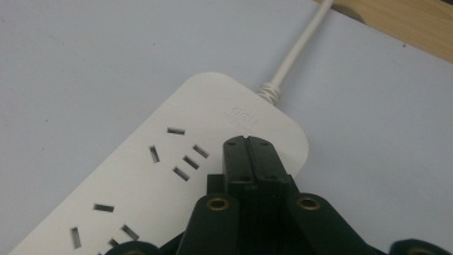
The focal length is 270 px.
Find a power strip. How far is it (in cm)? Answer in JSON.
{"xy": [132, 202], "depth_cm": 10.6}
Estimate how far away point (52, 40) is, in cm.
16.9
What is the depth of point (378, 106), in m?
0.174
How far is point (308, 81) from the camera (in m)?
0.176
